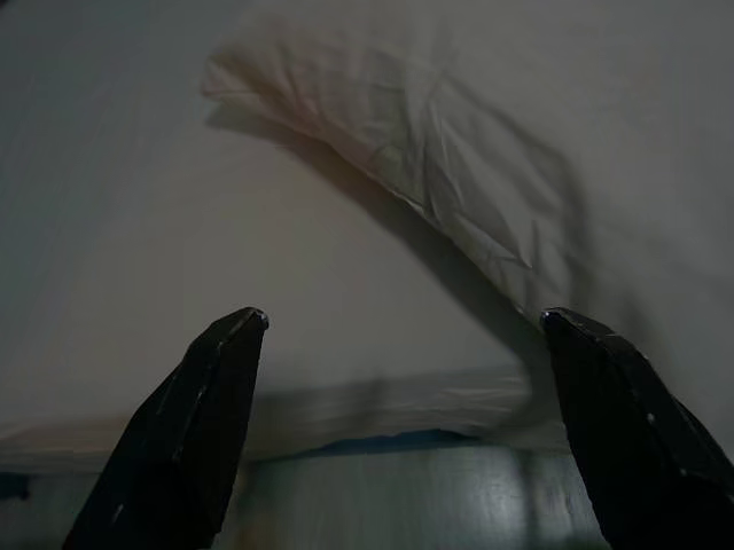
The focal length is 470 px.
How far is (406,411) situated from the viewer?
13.23 inches

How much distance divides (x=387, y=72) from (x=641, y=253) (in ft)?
0.522

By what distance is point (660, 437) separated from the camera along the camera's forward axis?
6.9 centimetres

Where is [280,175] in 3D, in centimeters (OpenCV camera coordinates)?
(-7.5, -8.1, 39.4)

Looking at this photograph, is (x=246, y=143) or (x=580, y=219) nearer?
(x=580, y=219)

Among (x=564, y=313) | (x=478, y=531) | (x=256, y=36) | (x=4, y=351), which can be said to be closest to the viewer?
(x=564, y=313)

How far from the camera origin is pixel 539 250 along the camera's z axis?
229 mm

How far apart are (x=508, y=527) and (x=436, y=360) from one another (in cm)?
50.5

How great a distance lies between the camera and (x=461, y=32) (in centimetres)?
24.5

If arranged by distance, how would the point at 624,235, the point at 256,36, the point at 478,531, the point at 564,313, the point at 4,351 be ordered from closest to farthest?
the point at 564,313
the point at 624,235
the point at 256,36
the point at 4,351
the point at 478,531

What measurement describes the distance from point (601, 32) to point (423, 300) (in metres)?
0.186

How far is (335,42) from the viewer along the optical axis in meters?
0.278

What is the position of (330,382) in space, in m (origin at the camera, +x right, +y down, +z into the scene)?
(-0.027, 0.078, 0.327)

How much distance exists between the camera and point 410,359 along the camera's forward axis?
1.037ft

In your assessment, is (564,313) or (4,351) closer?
(564,313)

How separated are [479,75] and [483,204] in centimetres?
6.5

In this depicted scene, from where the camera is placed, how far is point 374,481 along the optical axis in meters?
0.728

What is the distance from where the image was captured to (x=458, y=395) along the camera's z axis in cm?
31.9

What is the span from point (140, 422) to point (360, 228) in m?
0.289

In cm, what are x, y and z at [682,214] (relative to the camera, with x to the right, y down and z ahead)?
(14.1, -2.5, 20.7)

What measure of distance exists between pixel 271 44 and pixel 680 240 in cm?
27.1

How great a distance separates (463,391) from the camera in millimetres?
315

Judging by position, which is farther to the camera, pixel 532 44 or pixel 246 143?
pixel 246 143
